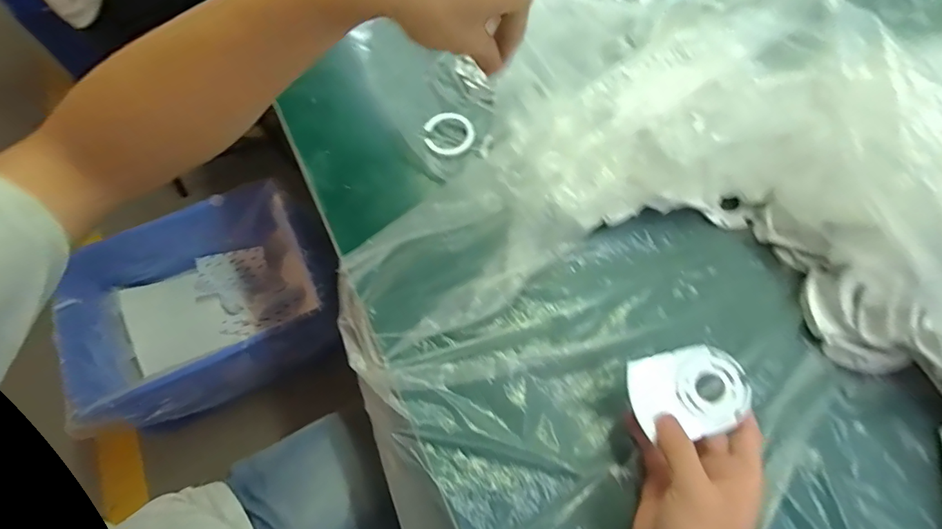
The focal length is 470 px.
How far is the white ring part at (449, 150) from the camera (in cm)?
49.0
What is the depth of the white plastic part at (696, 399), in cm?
33.0
